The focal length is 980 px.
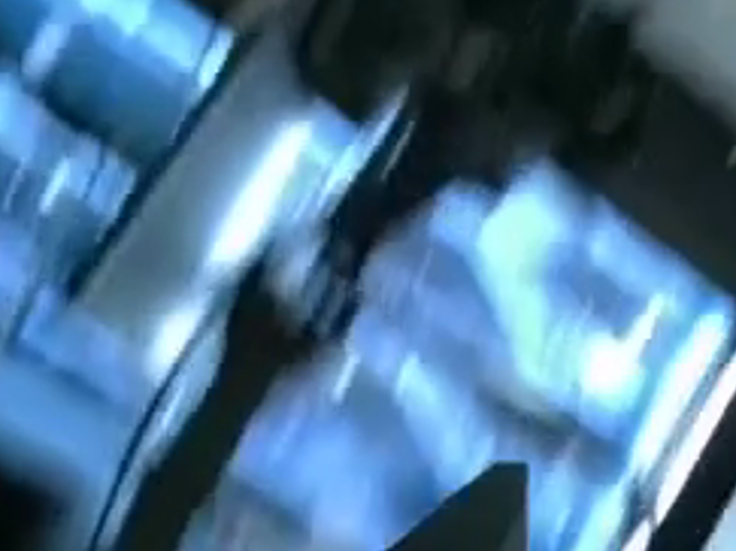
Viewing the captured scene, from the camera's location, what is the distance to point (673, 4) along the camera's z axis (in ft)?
4.078

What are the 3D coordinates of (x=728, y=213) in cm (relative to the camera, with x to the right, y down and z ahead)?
(52.2, -9.1, 136.4)

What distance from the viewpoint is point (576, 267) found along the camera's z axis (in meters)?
1.348

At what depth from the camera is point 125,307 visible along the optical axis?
1307 millimetres

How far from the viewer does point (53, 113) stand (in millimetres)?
1342

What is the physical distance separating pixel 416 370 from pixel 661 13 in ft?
1.888

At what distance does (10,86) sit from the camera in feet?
4.410

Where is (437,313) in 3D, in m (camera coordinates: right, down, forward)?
(0.099, 0.052, 1.336)

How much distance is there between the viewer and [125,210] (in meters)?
1.331

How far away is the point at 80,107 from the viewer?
1341mm

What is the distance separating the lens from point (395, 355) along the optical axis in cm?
132.7

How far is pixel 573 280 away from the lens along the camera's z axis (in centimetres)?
134.6

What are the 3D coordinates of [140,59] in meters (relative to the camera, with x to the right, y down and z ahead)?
(-0.283, -0.276, 1.348)
